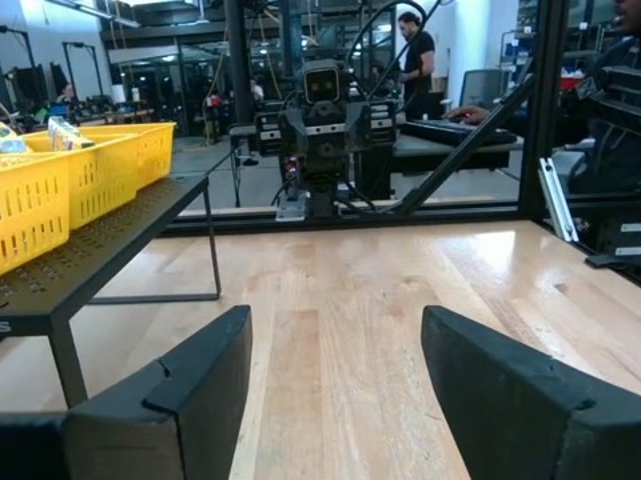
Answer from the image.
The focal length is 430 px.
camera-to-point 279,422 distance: 33.1 centimetres
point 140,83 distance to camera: 450.2 centimetres
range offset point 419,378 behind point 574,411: 31.6 centimetres
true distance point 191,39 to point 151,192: 470.1 centimetres
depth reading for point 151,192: 40.9 centimetres
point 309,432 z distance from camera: 32.0 centimetres
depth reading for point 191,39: 446.3 centimetres
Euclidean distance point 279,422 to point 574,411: 30.4 centimetres
